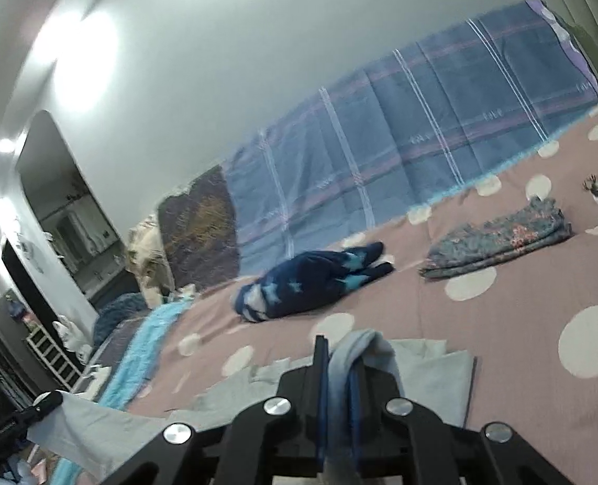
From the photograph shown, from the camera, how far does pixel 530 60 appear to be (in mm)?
718

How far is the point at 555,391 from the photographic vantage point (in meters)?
0.164

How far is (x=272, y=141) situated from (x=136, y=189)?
97.0cm

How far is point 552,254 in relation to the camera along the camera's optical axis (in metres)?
0.278

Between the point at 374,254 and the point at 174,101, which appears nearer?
the point at 374,254

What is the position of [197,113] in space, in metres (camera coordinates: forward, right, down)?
(1.387, -0.489, -0.609)

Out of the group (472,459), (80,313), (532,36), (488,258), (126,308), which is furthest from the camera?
(80,313)

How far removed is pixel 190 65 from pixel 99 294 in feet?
8.423

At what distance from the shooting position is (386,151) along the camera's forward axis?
0.971m

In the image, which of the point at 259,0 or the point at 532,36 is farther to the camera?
the point at 259,0

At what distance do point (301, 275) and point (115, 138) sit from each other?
1.699 metres

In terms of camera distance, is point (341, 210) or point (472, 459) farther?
point (341, 210)

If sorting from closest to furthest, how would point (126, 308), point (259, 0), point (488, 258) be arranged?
point (488, 258)
point (259, 0)
point (126, 308)

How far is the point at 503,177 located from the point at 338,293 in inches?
20.88

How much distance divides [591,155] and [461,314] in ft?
1.520

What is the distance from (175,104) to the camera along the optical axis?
141.0 cm

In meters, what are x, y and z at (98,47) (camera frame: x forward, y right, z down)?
(1.393, -1.242, -1.180)

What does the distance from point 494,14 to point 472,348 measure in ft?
3.847

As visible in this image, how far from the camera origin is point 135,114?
4.949ft

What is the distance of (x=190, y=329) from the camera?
843 mm

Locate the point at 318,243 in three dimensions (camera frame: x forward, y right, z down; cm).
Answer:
(106.5, 6.3, 0.1)

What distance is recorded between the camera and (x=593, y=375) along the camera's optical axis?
0.145 m

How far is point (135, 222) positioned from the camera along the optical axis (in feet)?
5.877
